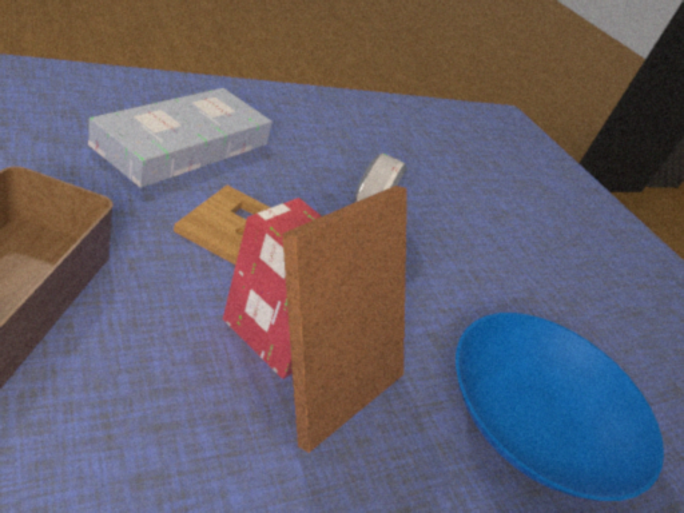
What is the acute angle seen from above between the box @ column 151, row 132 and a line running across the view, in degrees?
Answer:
52°
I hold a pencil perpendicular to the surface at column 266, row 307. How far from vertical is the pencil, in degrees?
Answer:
90°
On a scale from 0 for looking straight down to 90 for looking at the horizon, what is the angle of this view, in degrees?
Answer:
52°
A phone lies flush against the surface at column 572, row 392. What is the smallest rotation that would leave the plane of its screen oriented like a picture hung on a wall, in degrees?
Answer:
58°
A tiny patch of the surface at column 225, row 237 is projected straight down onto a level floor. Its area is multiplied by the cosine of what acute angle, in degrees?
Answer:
0°
